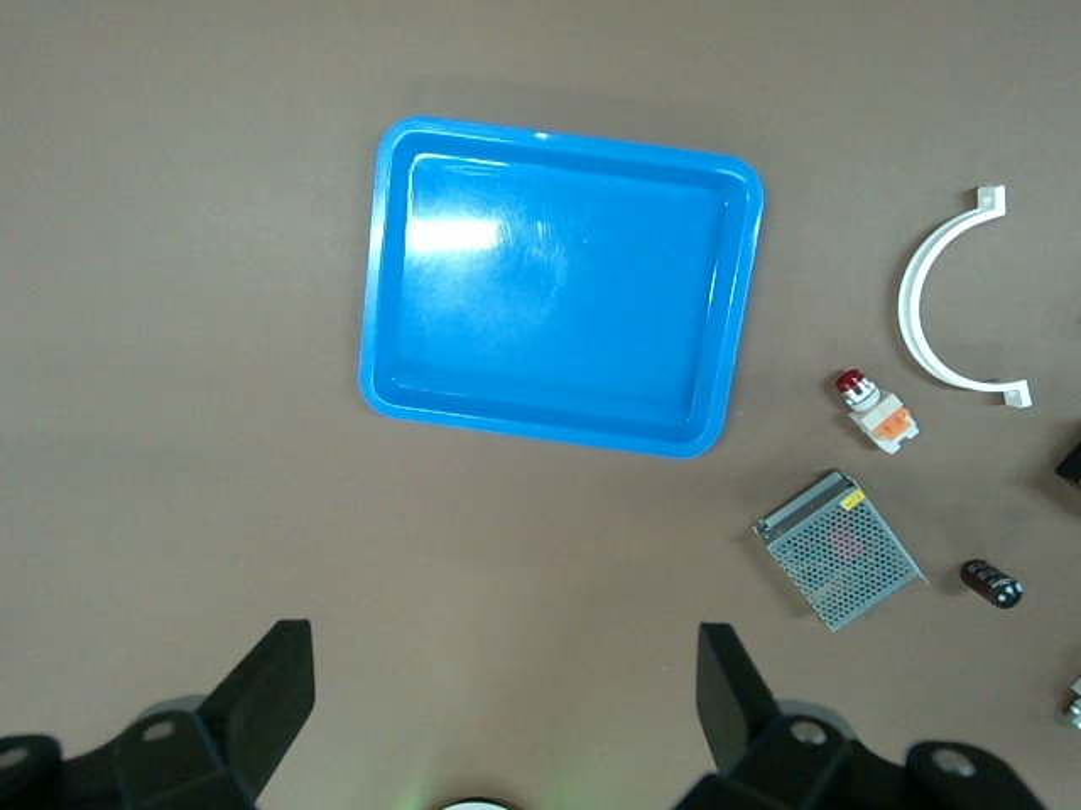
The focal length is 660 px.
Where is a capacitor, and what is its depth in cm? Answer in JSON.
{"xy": [1000, 589], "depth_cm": 58.7}
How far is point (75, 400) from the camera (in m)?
0.635
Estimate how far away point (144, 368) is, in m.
0.627
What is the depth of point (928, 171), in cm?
57.1
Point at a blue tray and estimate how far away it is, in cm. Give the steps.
Position in the image: (561, 277)
Edge pixels: (368, 262), (741, 312)
Size in pixels = sqrt((741 - 368)^2 + (312 - 262)^2) = 376 px
Actual size ≈ 33.1 cm
Distance = focal length * actual size / size in pixels = 660 * 33.1 / 376 = 58.1 cm
